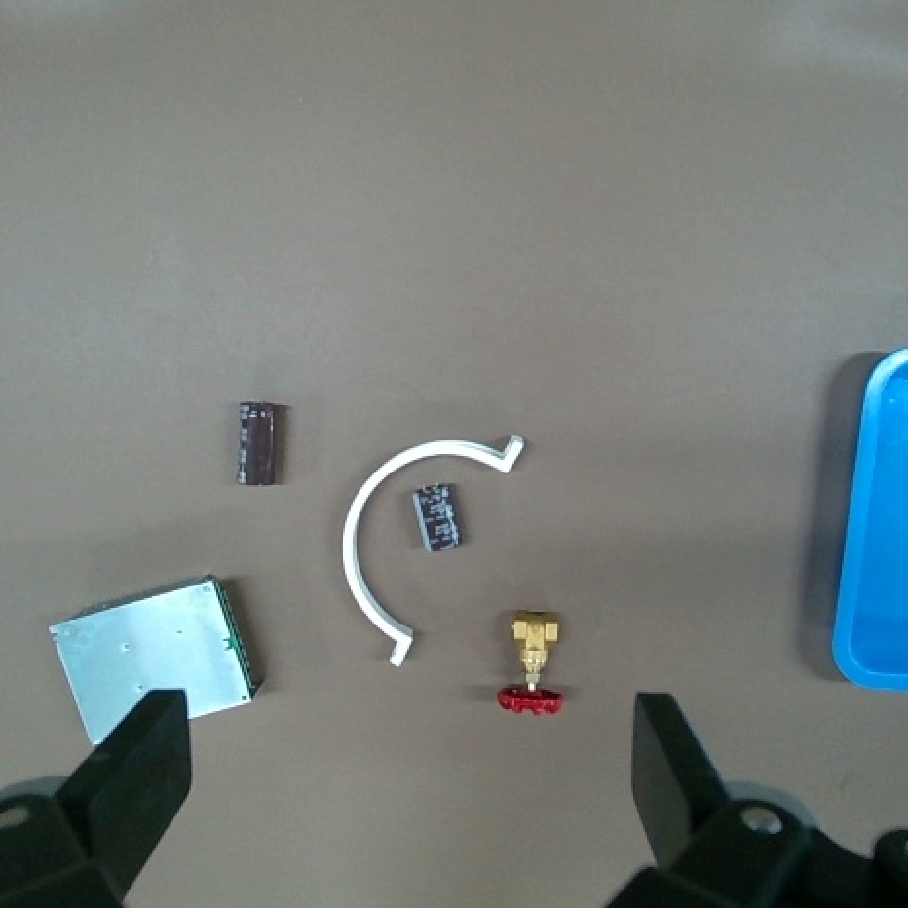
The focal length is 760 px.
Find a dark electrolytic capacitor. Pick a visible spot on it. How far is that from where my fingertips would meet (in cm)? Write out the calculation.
Where the fingertips would meet: at (410, 734), depth: about 16.4 cm
Dark electrolytic capacitor: at (254, 412), depth: about 56.1 cm
Forward = object depth - fingertip depth = 56.1 - 16.4 = 39.7 cm
Right of the fingertips: about -14.1 cm
Down from the fingertips: about -8.9 cm
Total distance = sqrt(forward^2 + right^2 + down^2) = sqrt(39.7^2 + (-14.1)^2 + (-8.9)^2) = 43.1 cm
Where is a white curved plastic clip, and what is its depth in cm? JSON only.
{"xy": [501, 460], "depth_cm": 56.6}
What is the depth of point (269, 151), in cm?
56.6
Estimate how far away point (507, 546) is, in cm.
59.7
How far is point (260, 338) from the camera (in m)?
0.58
